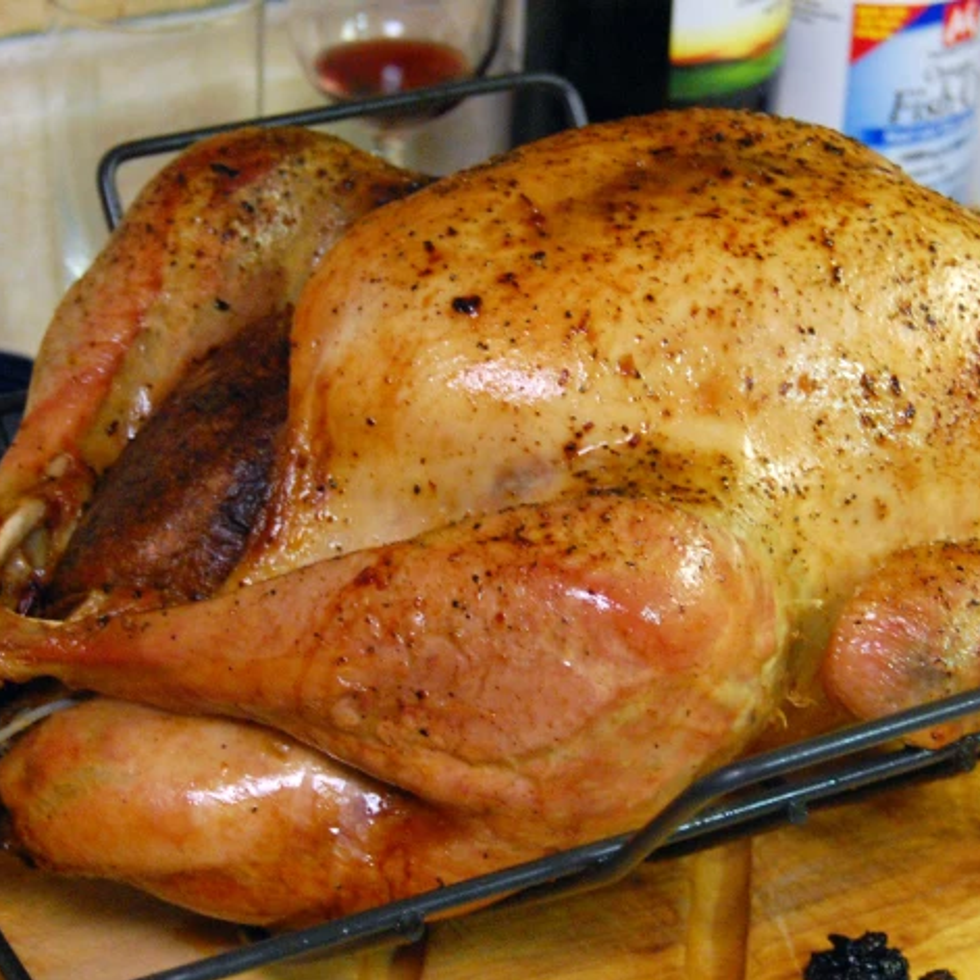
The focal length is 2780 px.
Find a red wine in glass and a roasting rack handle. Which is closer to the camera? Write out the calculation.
Red wine in glass: pixel (388, 71), depth ≈ 108.2 cm
Roasting rack handle: pixel (327, 119), depth ≈ 97.2 cm
Compare the depths: 97.2 < 108.2
Closer: roasting rack handle
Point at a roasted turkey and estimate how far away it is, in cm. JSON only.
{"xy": [531, 506], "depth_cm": 78.0}
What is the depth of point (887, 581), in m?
0.808
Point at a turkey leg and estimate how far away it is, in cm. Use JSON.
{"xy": [444, 660], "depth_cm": 76.3}
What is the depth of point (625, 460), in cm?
80.0
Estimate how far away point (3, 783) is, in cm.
79.6
